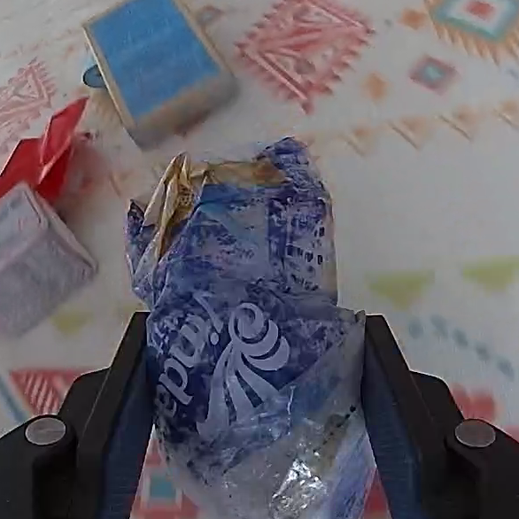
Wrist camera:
Q: In which direction, left or right, would the red-flapped white carton seen at 18,249 need to slide to be horizontally centred in this wrist-camera image?
A: right
Q: To place the blue box seen at 160,61 at the red-flapped white carton seen at 18,249, would a person move it down or up in the picture?
A: down
Q: Is the blue box seen at 160,61 skinnier than 0.02 m?
A: nope
Q: To reach the blue box seen at 160,61, which way would the red-flapped white carton seen at 18,249 need to slide across the image, right or left?
A: right
